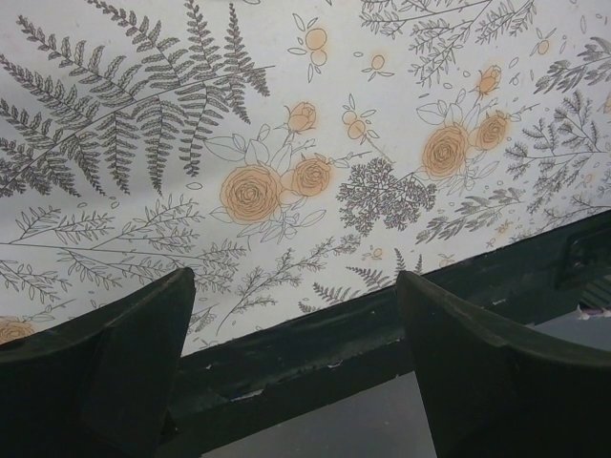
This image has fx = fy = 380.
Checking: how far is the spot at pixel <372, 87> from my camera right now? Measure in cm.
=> 23.4 centimetres.
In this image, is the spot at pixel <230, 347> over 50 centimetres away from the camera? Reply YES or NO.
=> NO.
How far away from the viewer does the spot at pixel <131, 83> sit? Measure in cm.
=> 19.1 centimetres.
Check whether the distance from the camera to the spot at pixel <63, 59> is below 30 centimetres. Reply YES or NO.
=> YES.
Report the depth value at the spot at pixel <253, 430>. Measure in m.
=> 0.348 metres.
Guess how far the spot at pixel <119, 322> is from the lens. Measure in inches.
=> 3.5 inches.
